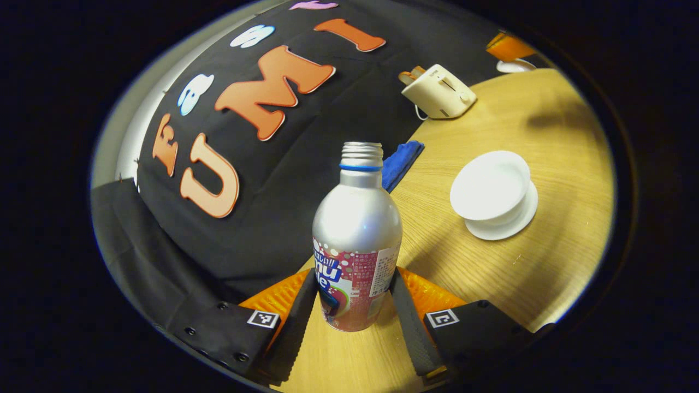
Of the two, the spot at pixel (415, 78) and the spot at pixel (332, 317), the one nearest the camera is the spot at pixel (332, 317).
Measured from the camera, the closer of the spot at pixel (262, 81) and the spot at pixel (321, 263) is the spot at pixel (321, 263).
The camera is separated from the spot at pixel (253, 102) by 44 cm.
